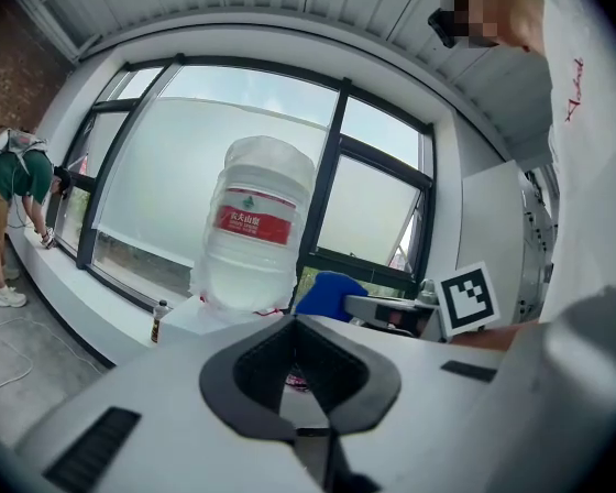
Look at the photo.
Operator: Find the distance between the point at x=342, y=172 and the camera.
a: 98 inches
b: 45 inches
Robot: b
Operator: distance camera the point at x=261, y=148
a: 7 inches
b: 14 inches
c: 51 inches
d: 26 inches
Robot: b
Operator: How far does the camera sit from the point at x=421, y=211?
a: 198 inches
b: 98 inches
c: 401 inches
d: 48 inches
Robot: d
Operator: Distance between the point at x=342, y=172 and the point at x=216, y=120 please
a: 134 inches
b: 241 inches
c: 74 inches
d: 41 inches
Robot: d
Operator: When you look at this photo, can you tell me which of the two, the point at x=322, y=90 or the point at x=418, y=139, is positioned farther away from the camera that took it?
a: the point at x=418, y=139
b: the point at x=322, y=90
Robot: a
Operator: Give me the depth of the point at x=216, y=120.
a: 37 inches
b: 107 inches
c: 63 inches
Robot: a
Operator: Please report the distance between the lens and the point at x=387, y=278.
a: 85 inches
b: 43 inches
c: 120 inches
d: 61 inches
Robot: b
